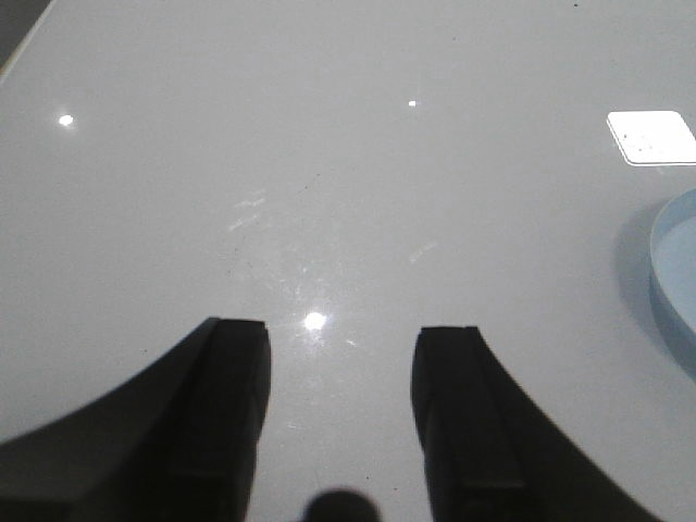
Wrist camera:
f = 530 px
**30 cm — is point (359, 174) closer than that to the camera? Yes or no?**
No

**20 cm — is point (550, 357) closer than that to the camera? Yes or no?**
No

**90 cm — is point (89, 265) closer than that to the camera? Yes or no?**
Yes

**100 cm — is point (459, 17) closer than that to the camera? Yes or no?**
Yes

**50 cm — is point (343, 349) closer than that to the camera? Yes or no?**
Yes

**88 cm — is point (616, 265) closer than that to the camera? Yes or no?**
Yes

